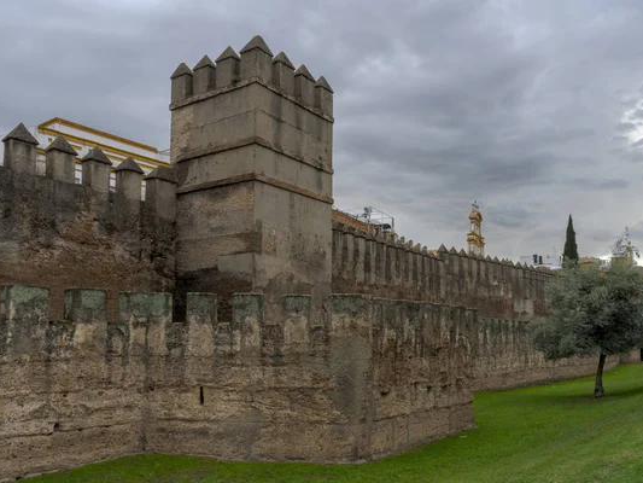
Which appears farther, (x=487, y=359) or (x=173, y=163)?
(x=487, y=359)

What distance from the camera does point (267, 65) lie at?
16057 mm

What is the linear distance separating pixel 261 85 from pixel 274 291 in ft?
15.7

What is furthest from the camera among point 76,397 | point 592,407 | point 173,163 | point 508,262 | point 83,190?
point 508,262

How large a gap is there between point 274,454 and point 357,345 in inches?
99.6

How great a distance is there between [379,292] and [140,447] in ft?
39.6

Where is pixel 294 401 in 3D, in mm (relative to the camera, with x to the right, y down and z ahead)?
(-499, 3001, 12607)

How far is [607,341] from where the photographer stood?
2243cm

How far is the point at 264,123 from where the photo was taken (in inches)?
617

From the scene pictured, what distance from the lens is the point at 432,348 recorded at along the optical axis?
50.4 ft

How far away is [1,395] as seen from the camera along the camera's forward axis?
35.7ft

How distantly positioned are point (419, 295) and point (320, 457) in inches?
573

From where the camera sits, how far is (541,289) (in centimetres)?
3762

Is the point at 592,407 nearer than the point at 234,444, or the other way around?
the point at 234,444

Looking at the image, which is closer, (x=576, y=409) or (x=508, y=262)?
(x=576, y=409)

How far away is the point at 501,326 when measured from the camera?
1050 inches

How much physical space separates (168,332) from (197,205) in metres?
3.95

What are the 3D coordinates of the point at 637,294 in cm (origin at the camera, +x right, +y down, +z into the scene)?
(1047, 174, 2230)

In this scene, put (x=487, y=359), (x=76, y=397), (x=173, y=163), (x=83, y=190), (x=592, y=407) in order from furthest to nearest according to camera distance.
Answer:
1. (x=487, y=359)
2. (x=592, y=407)
3. (x=173, y=163)
4. (x=83, y=190)
5. (x=76, y=397)

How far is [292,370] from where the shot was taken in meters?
12.7

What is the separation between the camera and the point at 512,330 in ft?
90.3

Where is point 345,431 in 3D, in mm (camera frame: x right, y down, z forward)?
(448, 3532, 12487)

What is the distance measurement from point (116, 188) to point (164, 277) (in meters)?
2.33
